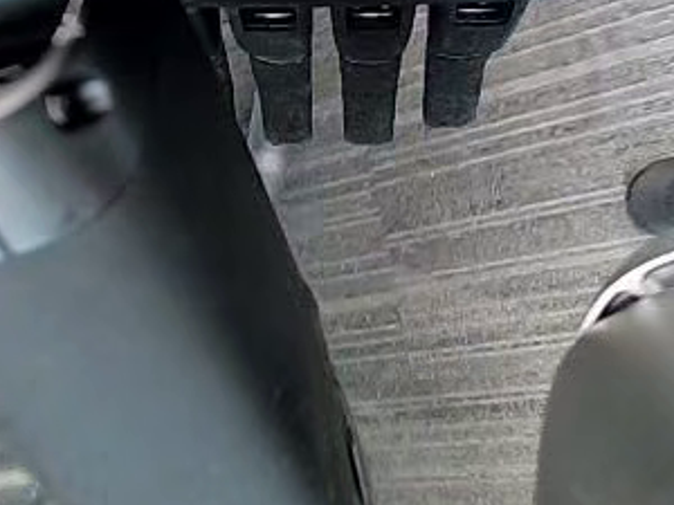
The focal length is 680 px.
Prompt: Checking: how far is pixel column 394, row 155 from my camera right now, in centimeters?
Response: 70.8 cm

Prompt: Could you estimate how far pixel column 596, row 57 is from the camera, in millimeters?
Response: 615 mm

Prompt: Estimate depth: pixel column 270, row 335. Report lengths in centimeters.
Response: 7.4 cm

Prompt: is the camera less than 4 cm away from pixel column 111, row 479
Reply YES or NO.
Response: NO

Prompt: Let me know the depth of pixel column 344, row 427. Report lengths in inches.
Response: 3.7 in

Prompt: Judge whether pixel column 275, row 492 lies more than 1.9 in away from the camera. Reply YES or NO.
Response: YES

